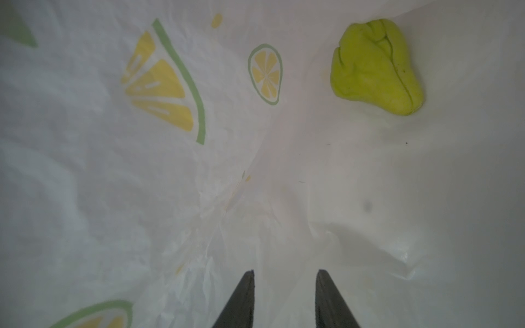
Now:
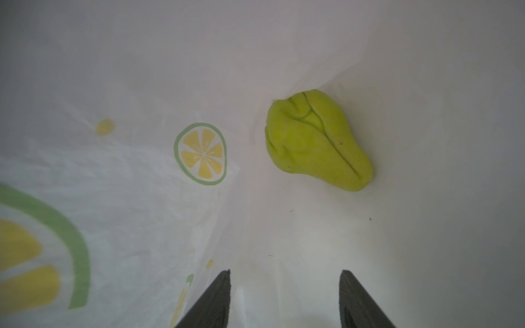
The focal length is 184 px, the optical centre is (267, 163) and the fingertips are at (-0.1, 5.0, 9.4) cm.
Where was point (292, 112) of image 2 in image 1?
[370, 34]
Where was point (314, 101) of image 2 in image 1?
[389, 29]
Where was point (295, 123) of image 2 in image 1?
[370, 45]
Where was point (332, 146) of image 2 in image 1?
[395, 72]
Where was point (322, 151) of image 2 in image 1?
[386, 75]
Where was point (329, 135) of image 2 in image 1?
[395, 62]
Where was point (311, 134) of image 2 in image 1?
[380, 58]
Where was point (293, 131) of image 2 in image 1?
[366, 52]
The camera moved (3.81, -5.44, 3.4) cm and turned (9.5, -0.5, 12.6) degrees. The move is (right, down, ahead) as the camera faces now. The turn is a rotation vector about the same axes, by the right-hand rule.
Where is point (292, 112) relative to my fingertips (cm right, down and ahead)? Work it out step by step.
In image 1: (370, 34)
Lens distortion: small, but non-square pixels can throw off triangulation
Depth ≈ 12.2 cm
Right of the camera ≈ 1.7 cm
Down from the camera ≈ -3.2 cm
Offset = (right, down, depth) - fingertips = (1.7, -3.2, 12.2) - (-0.1, 5.0, 9.4) = (1.8, -8.2, 2.8) cm
Between the fingers? no
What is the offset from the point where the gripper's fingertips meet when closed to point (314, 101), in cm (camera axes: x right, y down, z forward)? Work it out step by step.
In image 1: (389, 29)
Lens distortion: small, but non-square pixels can throw off triangulation
Depth ≈ 11.6 cm
Right of the camera ≈ 3.0 cm
Down from the camera ≈ -3.7 cm
Offset = (right, down, depth) - fingertips = (3.0, -3.7, 11.6) - (-0.1, 5.0, 9.4) = (3.1, -8.7, 2.2) cm
Between the fingers? no
